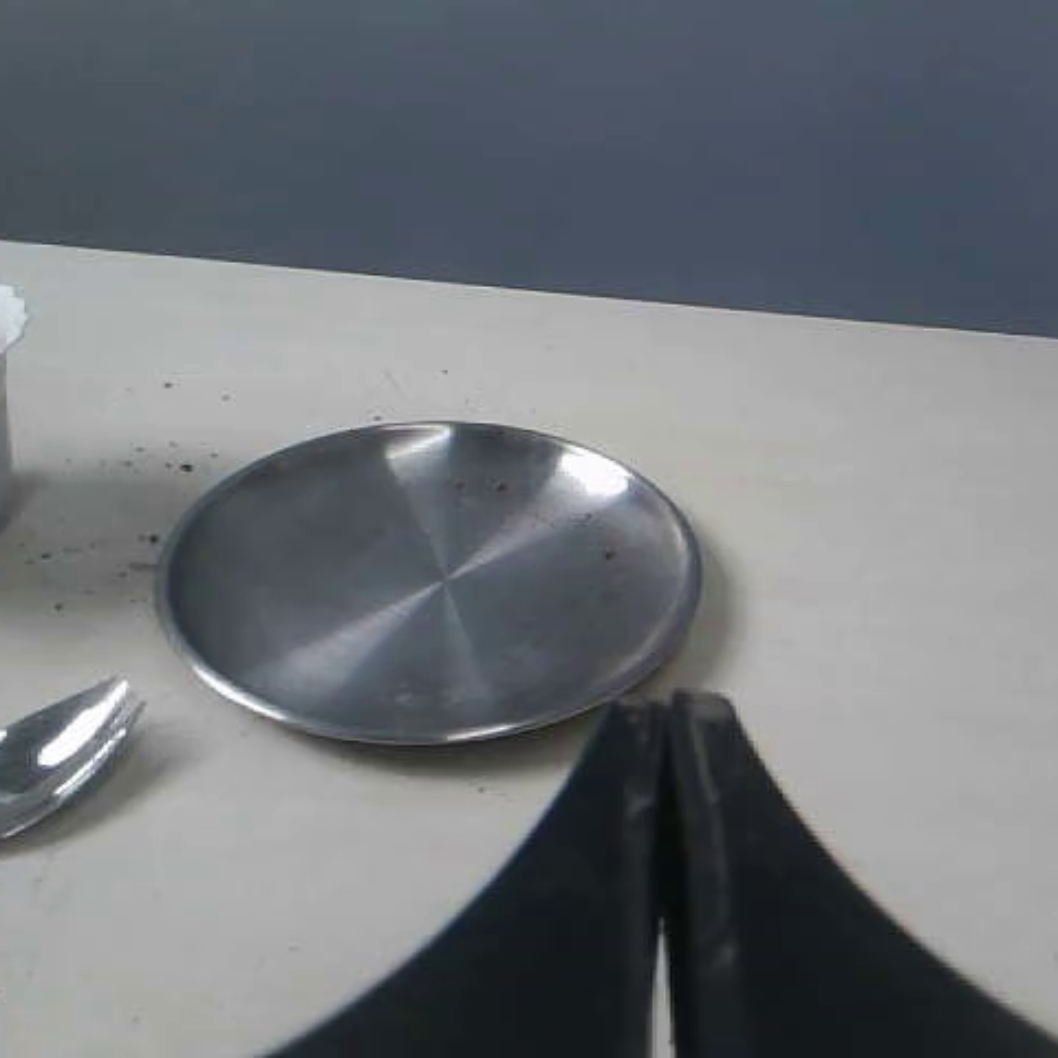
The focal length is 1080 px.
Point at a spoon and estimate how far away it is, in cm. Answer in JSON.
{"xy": [38, 761], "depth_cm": 31.5}
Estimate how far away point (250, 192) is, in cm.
94.3
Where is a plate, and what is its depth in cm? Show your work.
Pixel: (415, 583)
Endpoints: (159, 584), (699, 584)
Span in the image = 699 − 159 = 540 px
Actual span ≈ 19.6 cm
Distance = focal length × actual span / span in the image = 1080 × 19.6 / 540 = 39.2 cm
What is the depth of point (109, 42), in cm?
87.9
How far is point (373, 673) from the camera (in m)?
0.38
